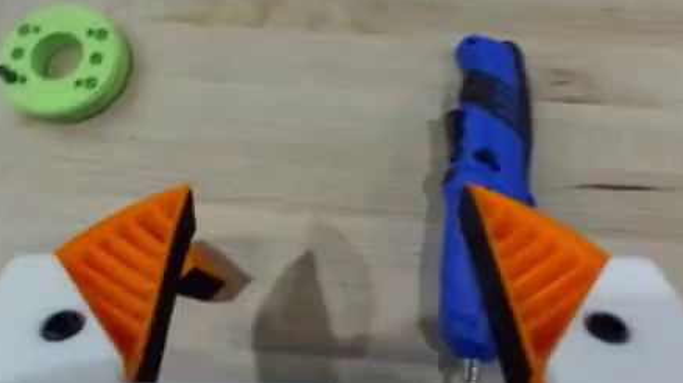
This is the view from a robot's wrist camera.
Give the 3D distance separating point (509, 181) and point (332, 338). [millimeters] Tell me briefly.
144 millimeters
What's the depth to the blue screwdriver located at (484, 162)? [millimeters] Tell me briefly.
Estimated at 345 millimeters.
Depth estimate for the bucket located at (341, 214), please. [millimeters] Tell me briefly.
There isn't a bucket in this view.
